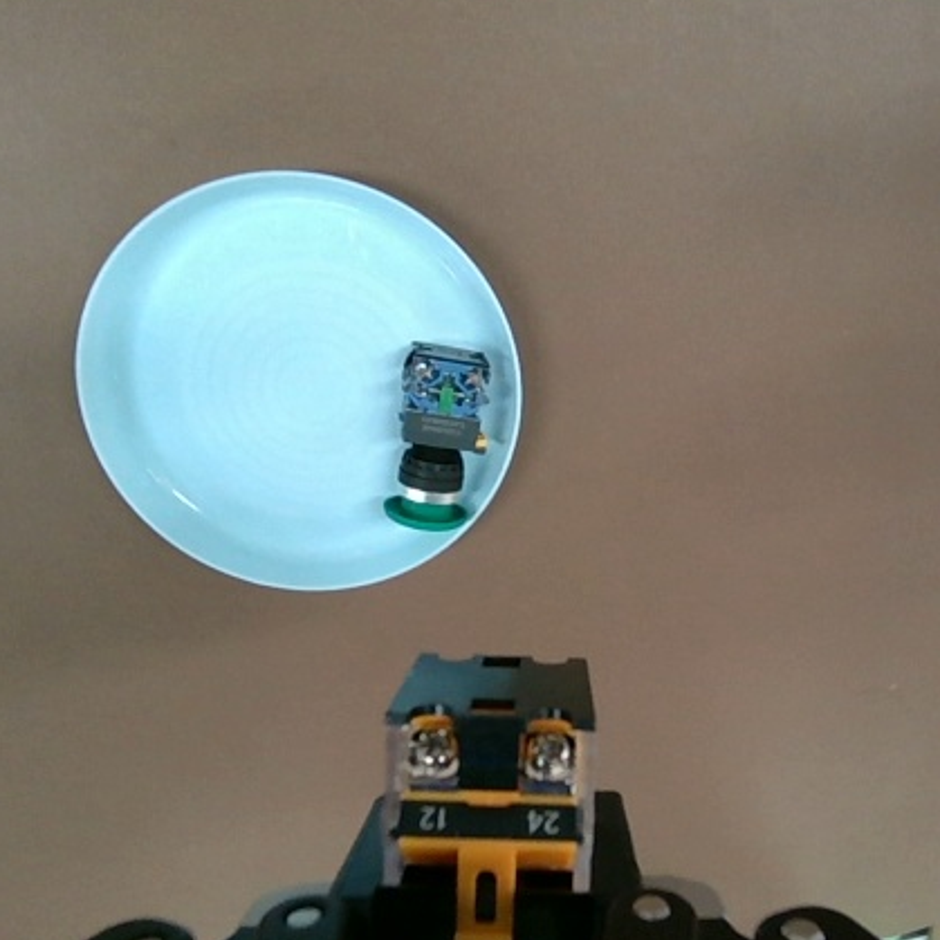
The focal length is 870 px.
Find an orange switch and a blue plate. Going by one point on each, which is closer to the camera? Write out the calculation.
Orange switch: pixel (487, 811), depth ≈ 12.0 cm
Blue plate: pixel (234, 391), depth ≈ 38.3 cm
Compare the depths: 12.0 < 38.3
Answer: orange switch
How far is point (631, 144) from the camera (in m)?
0.365
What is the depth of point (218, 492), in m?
0.401
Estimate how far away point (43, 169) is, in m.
0.341
